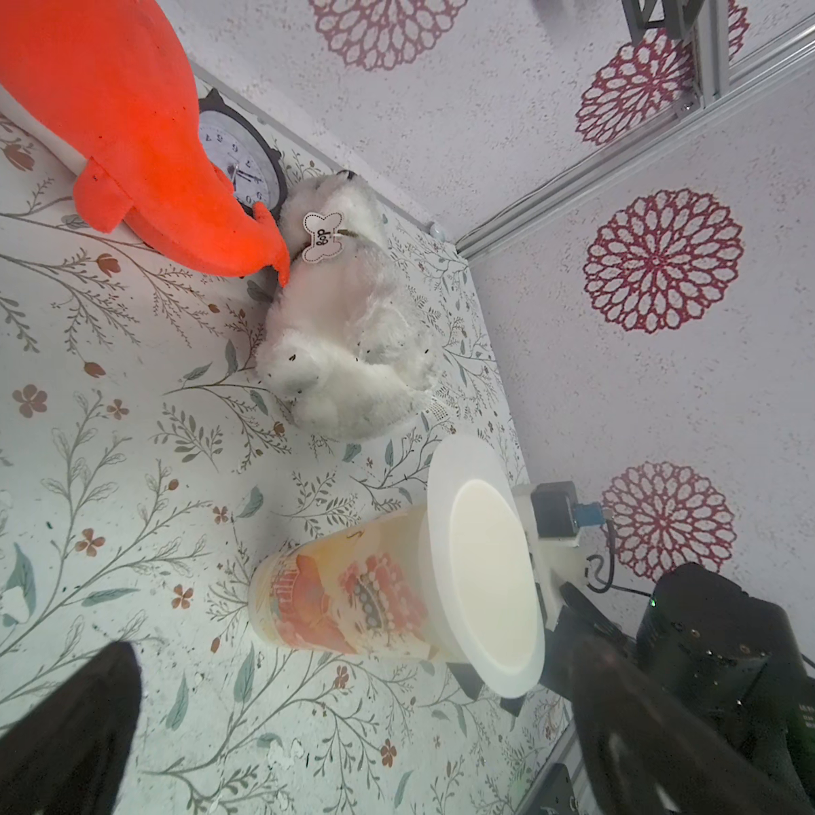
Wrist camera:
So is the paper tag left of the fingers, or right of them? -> left
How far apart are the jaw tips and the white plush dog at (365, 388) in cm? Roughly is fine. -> 27
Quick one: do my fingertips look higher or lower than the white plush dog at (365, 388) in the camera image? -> lower
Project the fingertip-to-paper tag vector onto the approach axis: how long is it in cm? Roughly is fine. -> 32
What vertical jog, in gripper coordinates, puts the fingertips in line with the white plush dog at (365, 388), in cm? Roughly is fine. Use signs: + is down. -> 6
